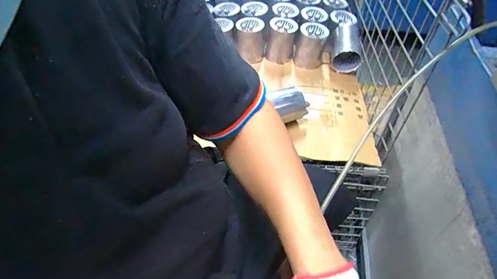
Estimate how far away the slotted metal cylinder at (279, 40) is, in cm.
99.1
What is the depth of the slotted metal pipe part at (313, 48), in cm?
98.1
